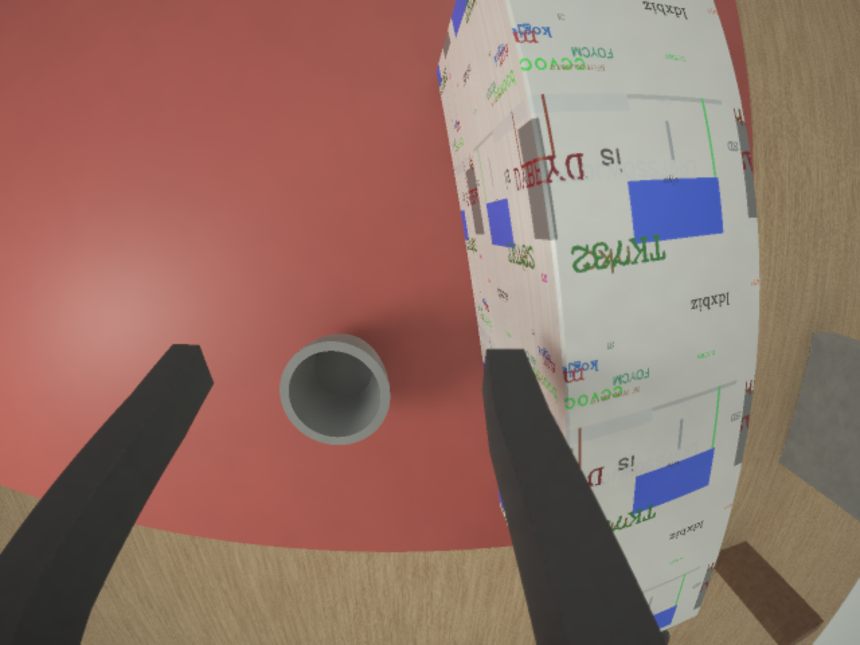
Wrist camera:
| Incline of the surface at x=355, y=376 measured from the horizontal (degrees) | 0 degrees |
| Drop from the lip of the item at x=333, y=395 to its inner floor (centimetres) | 3.5 centimetres |
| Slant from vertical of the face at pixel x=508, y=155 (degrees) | 0 degrees |
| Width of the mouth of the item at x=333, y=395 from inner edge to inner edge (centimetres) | 4.1 centimetres |
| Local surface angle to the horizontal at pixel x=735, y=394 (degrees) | 0 degrees |
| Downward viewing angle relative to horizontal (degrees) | 77 degrees |
